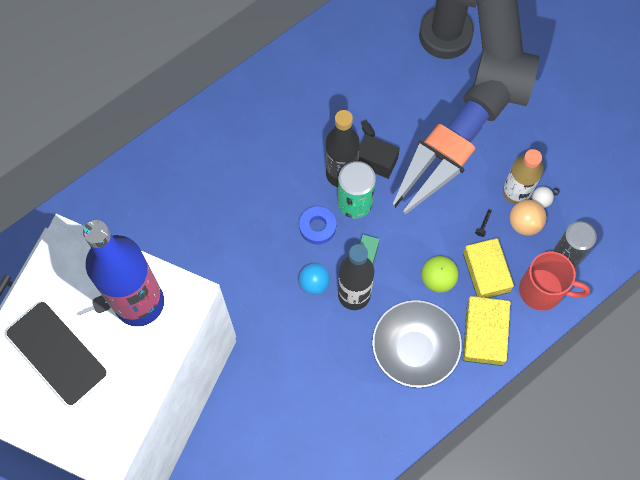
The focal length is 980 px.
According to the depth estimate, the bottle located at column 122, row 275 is 127cm from the camera.
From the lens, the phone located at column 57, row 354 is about 144cm away.
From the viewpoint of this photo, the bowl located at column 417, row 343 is 177cm away.
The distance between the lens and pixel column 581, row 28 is 199cm.
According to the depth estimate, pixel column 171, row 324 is 146cm from the camera.
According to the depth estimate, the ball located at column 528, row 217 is 179cm from the camera.
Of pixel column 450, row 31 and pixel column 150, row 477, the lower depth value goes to pixel column 150, row 477.
